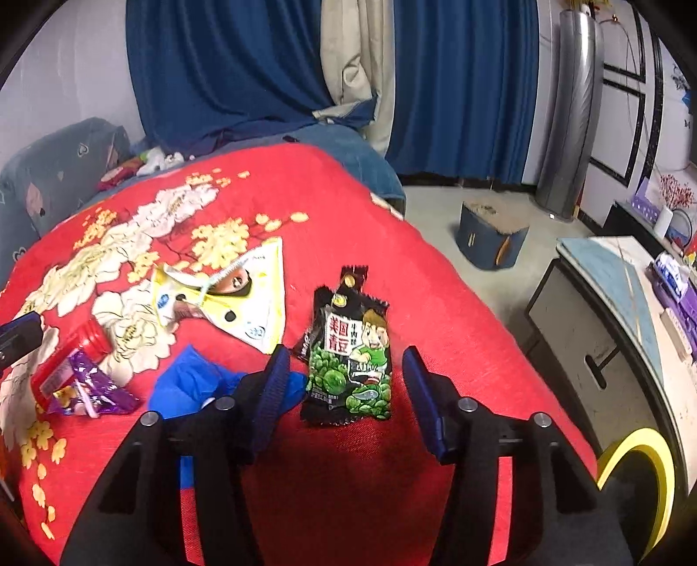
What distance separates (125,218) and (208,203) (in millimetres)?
157

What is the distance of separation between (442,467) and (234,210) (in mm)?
307

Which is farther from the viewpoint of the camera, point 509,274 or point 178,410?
point 509,274

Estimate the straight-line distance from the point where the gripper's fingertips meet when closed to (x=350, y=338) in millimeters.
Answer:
14

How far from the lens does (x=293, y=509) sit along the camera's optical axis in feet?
0.285

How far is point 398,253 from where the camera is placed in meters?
0.217

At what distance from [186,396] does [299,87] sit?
1.616 meters

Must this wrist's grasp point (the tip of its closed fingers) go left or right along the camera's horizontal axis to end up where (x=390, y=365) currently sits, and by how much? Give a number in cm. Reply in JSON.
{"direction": "right", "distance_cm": 2.2}

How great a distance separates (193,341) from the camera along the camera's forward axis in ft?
0.519

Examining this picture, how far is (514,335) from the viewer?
0.838 m

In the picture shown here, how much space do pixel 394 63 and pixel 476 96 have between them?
0.591 meters

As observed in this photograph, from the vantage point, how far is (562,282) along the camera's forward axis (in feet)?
1.727

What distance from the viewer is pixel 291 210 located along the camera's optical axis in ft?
0.899

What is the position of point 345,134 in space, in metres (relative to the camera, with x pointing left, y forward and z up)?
(0.005, 1.003, 0.640)

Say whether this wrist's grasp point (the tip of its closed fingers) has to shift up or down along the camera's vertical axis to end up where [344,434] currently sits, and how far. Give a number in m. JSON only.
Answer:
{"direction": "down", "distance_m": 0.037}

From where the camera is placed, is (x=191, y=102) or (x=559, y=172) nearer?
(x=191, y=102)

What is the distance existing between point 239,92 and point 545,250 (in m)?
1.982

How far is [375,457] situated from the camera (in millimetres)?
108

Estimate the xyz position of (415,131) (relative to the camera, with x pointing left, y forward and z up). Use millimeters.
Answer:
(-443, 1462, 985)

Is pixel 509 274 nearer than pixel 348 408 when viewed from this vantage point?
No

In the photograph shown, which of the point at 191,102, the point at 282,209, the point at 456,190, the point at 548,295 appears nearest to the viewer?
the point at 282,209

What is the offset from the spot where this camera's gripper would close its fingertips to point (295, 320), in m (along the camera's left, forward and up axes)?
(0.034, 0.043, 0.014)

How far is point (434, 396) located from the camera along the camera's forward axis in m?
0.081

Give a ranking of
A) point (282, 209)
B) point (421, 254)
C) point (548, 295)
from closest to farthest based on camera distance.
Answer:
1. point (421, 254)
2. point (282, 209)
3. point (548, 295)

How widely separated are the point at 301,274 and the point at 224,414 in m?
0.141

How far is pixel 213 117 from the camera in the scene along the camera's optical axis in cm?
110.6

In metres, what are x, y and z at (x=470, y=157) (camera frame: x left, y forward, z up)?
(-0.878, 1.592, 0.913)
